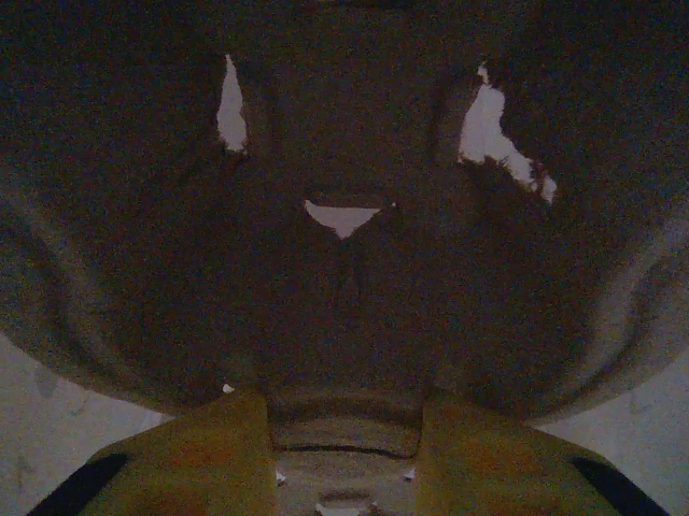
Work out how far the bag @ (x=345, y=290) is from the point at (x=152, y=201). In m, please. approx. 0.047 metres
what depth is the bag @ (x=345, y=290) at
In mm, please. approx. 95 millimetres
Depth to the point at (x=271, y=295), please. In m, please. approx. 0.096 metres
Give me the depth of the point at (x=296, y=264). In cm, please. approx. 10.0 centimetres
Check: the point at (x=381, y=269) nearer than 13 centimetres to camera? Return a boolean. true
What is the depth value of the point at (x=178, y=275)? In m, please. approx. 0.095 metres
